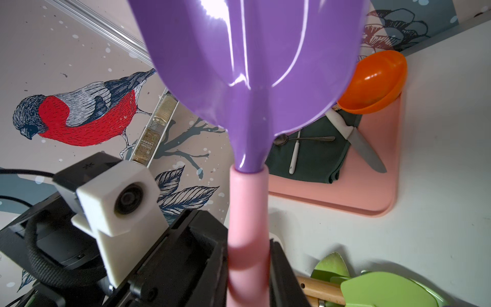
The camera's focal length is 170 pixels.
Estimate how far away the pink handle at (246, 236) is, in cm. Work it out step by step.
Real span ~ 1.9 cm
Edges: (227, 236), (268, 236)
Apparent span = 268 - 227 = 41 px
Depth = focal length * real span / apparent span = 170 * 1.9 / 41 = 7.9 cm
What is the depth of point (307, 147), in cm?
43.2
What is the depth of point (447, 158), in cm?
23.3
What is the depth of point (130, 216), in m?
0.098
